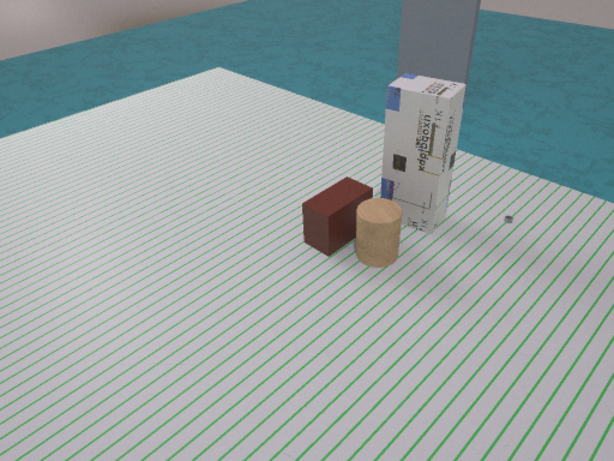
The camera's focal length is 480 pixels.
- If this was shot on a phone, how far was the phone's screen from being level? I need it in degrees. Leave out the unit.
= 53
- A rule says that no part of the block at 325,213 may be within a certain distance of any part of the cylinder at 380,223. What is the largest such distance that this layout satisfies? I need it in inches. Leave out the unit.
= 0.5
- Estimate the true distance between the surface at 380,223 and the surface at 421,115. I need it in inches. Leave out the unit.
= 4.8
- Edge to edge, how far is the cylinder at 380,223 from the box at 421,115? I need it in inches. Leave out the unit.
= 1.7
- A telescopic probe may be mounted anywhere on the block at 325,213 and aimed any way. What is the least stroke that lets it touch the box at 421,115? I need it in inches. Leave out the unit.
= 1.0
